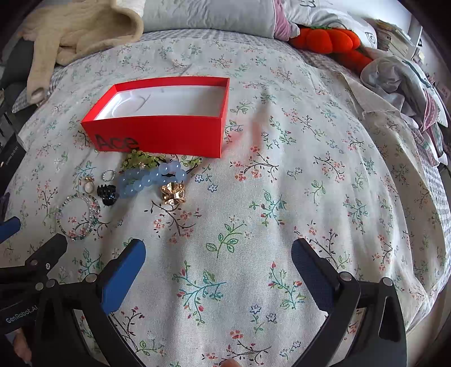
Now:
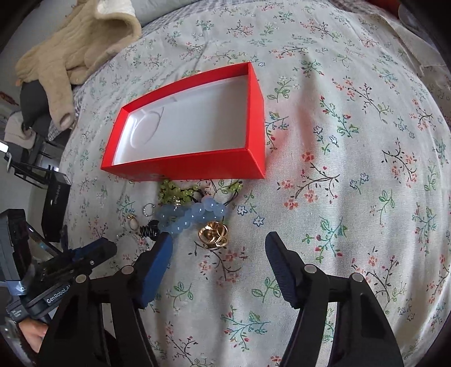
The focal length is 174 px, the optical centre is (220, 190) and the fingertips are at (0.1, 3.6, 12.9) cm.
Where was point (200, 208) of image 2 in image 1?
[166, 167]
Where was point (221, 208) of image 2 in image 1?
[183, 173]
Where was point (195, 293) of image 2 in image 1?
[146, 251]
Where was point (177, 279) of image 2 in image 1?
[128, 236]
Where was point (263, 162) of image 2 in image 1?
[221, 146]
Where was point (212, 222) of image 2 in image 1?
[172, 183]
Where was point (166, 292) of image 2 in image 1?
[113, 252]
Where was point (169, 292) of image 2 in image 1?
[117, 251]
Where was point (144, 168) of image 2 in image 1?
[124, 128]
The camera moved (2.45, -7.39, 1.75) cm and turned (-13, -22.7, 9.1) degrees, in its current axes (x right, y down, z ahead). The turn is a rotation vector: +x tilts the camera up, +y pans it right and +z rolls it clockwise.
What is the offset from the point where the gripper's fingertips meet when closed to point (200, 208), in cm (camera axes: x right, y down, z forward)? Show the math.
Same point in image 1: (166, 167)
Lens distortion: small
Corrected for the turn = (166, 167) rotated by (13, 22.7, -9.1) degrees = (230, 130)
Parallax in y = 130 − 208 = -78 px
Pixels from centre = 130 − 190 = -60 px
Depth = (focal length × move down − pixels from centre × move ahead) ÷ parallax = (174 × (-7.39) − (-60) × 1.75) ÷ (-78) = (-1285.86 − (-105)) ÷ (-78) = -1180.86 ÷ (-78) = 15.1 cm
Right of the camera = (x − centre x) × depth ÷ focal length = (200 − 220) × 15.1 ÷ 174 = -1.7 cm
Down from the camera = (y − centre y) × depth ÷ focal length = (208 − 190) × 15.1 ÷ 174 = 1.6 cm
Offset = (right, down, depth) − fingertips = (-1.7, 1.6, 15.1) − (0.1, 3.6, 12.9) = (-1.8, -2.0, 2.2) cm
Between the fingers? no
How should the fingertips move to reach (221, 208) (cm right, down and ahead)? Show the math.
Same point in image 1: (183, 173)
Lens distortion: small
Corrected for the turn = (183, 173) rotated by (13, 22.7, -9.1) degrees = (247, 132)
Parallax in y = 132 − 208 = -76 px
Pixels from centre = 132 − 190 = -58 px
Depth = (focal length × move down − pixels from centre × move ahead) ÷ parallax = (174 × (-7.39) − (-58) × 1.75) ÷ (-76) = (-1285.86 − (-101.5)) ÷ (-76) = -1184.36 ÷ (-76) = 15.6 cm
Right of the camera = (x − centre x) × depth ÷ focal length = (221 − 220) × 15.6 ÷ 174 = 0.1 cm
Down from the camera = (y − centre y) × depth ÷ focal length = (208 − 190) × 15.6 ÷ 174 = 1.6 cm
Offset = (right, down, depth) − fingertips = (0.1, 1.6, 15.6) − (0.1, 3.6, 12.9) = (0.0, -2.0, 2.7) cm
Between the fingers? no
